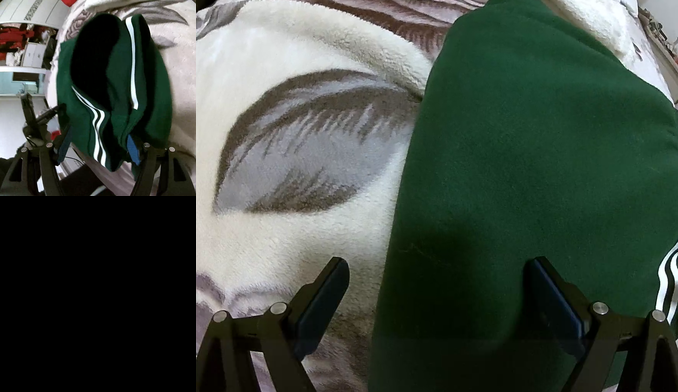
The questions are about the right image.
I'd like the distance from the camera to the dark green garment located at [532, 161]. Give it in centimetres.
12.9

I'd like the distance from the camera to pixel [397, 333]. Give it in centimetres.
10.4

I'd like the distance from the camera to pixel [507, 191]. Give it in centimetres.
12.2

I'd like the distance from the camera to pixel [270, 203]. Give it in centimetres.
13.8

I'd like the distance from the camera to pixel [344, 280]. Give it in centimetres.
10.3

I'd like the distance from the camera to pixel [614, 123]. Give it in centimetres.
14.2

